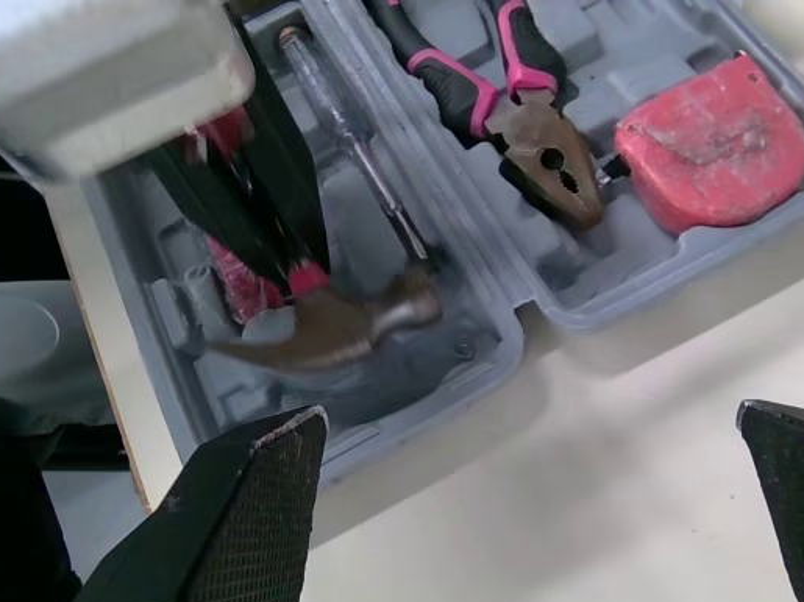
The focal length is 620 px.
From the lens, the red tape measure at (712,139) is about 20.3 centimetres away.
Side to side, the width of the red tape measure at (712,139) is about 5.8 centimetres.
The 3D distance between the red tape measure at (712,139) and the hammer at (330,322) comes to 13.9 centimetres.
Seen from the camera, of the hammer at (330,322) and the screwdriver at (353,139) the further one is the screwdriver.
